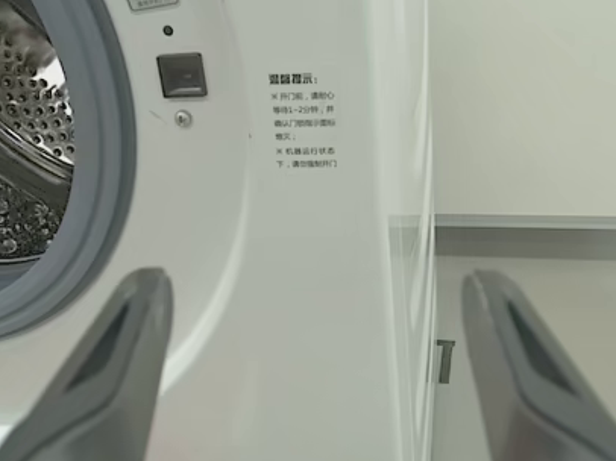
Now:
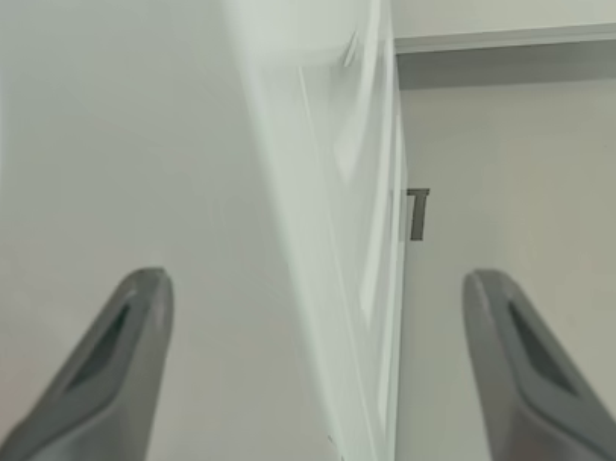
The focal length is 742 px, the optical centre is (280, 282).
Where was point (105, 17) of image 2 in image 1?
[314, 230]
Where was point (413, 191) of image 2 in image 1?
[442, 342]
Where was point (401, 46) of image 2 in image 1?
[439, 220]
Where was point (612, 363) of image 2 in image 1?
out of view
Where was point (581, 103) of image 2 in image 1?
[586, 279]
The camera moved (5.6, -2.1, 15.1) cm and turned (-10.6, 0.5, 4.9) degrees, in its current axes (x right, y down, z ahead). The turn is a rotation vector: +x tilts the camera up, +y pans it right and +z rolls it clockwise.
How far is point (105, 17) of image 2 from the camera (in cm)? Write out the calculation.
Same point in image 1: (314, 230)
Lens distortion: small
Without the rotation = (314, 230) rotated by (10.6, -0.5, -4.9) degrees = (298, 86)
Parallax in x = 298 - 105 = 193 px
Pixels from centre = 298 - 280 = 18 px
Depth = (focal length * move right - pixels from centre * move ahead) / parallax = (742 * 5.6 - 18 * 15.1) / 193 = (4155.2 - 271.8) / 193 = 3883.4 / 193 = 20.1 cm
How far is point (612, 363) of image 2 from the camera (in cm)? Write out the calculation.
Same point in image 1: out of view, so can't triangulate
Depth ≈ 58.2 cm
